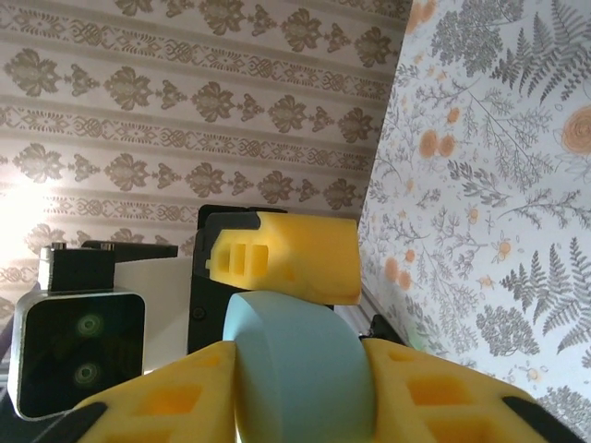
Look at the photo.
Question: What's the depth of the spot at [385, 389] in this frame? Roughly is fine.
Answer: The z-distance from the camera to the spot at [385, 389] is 71 millimeters.

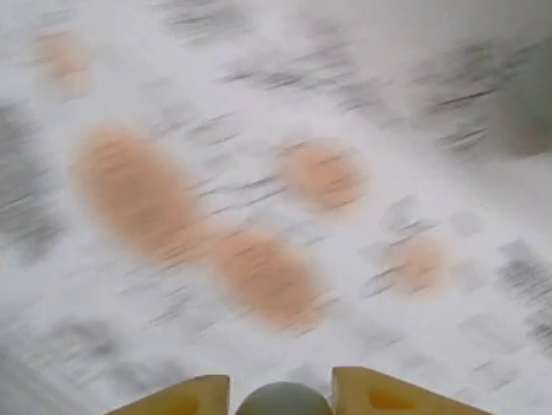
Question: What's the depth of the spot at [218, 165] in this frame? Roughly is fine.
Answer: The z-distance from the camera to the spot at [218, 165] is 153 millimeters.

